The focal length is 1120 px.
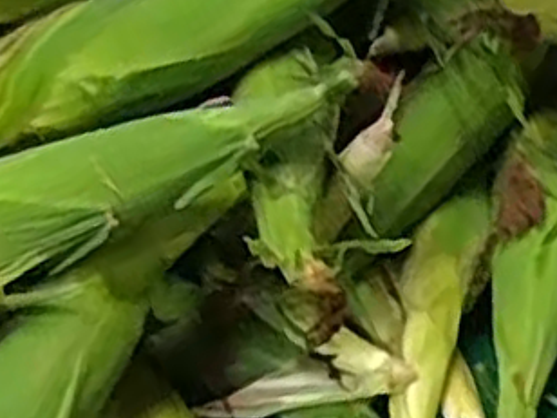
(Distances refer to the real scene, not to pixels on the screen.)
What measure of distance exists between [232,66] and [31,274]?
16.3 cm

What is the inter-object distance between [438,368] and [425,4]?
224 mm

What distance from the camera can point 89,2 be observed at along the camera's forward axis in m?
0.628

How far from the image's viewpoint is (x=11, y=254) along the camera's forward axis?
0.571 m

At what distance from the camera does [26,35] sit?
0.634 m

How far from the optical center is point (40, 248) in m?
0.567

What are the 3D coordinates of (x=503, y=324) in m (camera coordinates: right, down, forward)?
(0.134, 0.069, 0.661)

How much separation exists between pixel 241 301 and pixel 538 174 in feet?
0.686

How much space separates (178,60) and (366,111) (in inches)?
4.22

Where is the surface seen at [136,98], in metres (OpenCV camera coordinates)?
(-0.078, -0.061, 0.626)

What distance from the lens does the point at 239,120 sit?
0.573 meters

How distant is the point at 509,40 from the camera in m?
0.634

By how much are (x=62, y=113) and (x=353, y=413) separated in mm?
248

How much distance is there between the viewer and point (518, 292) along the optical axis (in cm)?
67.1

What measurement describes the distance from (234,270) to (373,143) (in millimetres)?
178

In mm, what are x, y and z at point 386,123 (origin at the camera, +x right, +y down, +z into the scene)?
(58, -46, 599)

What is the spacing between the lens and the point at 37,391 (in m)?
0.571

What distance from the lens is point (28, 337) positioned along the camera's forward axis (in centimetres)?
58.0
